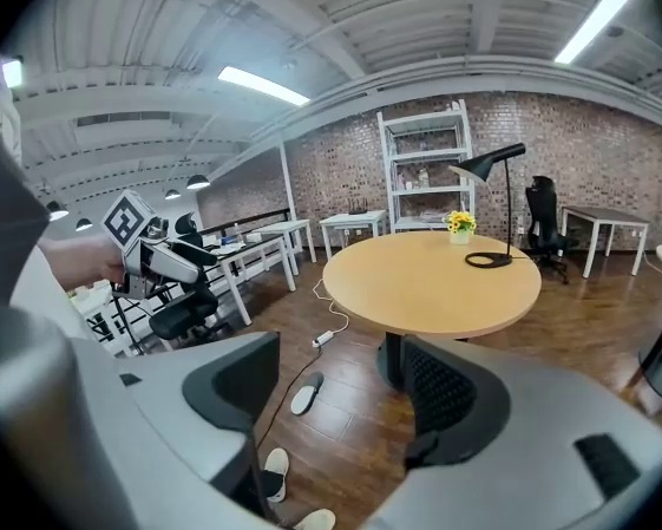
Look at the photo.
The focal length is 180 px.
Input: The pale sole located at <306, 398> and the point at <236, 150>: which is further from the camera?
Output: The point at <236, 150>.
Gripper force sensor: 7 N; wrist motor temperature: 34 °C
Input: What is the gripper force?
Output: The gripper force reading is 7 N.
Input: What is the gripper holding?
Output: The gripper isn't holding anything; its jaws are open and empty.
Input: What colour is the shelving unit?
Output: The shelving unit is white.
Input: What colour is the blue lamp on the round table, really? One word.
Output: Black
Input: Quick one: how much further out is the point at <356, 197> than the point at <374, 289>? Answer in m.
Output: About 2.41 metres.
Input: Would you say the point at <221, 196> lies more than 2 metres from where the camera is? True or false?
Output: True.
